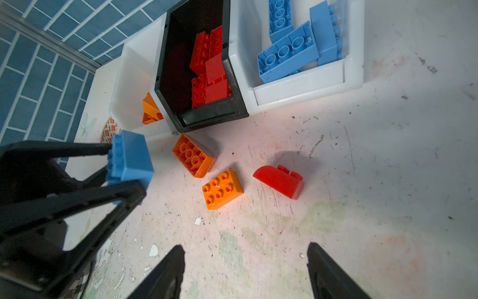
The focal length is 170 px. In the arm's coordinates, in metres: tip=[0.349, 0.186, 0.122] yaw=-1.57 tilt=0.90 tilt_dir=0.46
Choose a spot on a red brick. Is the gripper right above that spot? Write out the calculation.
Red brick: at (280, 181)
Where the gripper would land: (289, 233)
Offset right in the picture ≈ 0.002 m
Offset up in the picture ≈ 0.049 m
Picture right, in the arm's axes = (cos(yaw), sin(yaw)) = (cos(-1.57), sin(-1.57)) = (0.001, -1.000)
Picture up, in the arm's axes = (-sin(yaw), cos(yaw)) = (1.000, 0.001)
Move = offset right · picture right + offset up · picture up = 0.002 · (0.001, -1.000) + 0.049 · (1.000, 0.001) = (0.049, -0.002) m
Target = tip + move = (0.349, 0.186) + (0.049, -0.002) = (0.398, 0.184) m
Distance to move = √(0.049² + (-0.002)²) = 0.049 m
Lined up (within 0.02 m)? 0.049 ≥ 0.02, so no
